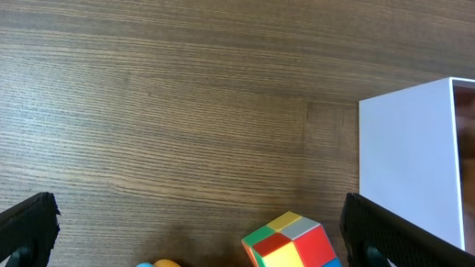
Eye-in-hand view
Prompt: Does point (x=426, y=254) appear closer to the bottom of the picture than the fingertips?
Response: yes

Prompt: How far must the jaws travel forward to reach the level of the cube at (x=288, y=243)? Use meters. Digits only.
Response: 0.069

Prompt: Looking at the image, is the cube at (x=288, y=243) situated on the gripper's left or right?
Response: right

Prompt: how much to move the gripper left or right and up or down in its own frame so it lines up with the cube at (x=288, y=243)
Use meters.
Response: 0.061 right, then 0.104 down

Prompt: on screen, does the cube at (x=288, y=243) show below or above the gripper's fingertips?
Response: below

